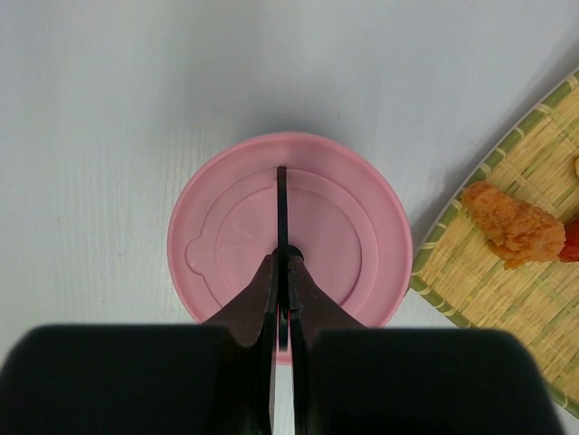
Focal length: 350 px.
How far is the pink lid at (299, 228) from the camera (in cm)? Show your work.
Physical size ≈ 11.1 cm
Endpoints: (170, 224), (409, 232)
Apparent size = √((409 - 170)² + (232 - 224)²) = 239 px
Depth = focal length · physical size / apparent size = 350 · 11.1 / 239 = 16.3 cm
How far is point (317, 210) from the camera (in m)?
0.167
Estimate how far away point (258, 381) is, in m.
0.056
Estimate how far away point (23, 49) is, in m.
0.219
